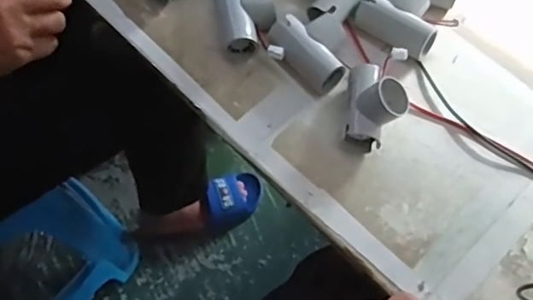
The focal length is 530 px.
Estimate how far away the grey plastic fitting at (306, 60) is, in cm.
49.0
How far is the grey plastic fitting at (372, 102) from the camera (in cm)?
46.5
